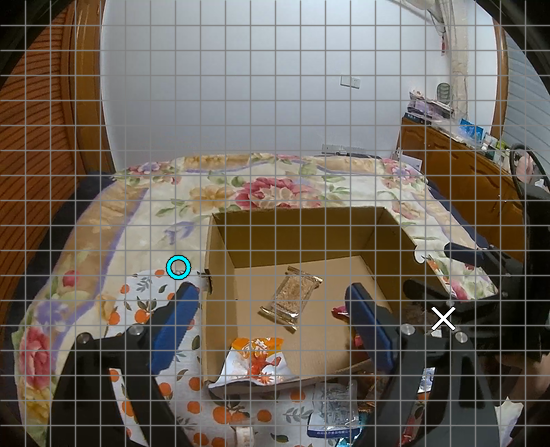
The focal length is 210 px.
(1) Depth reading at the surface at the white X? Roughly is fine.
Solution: about 104 mm
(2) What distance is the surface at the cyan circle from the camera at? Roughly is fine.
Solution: about 405 mm
